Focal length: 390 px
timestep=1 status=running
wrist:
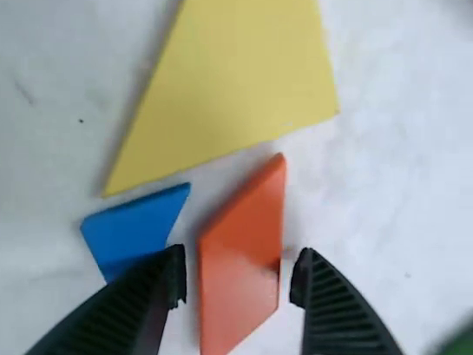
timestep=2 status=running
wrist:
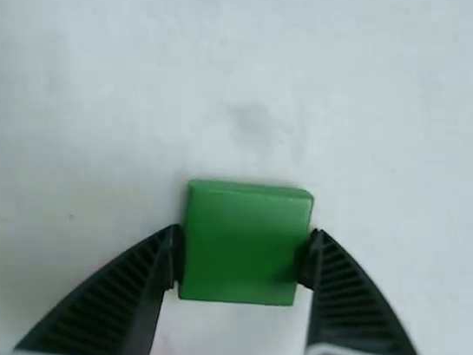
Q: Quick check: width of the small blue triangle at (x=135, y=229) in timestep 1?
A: 0.6 inches.
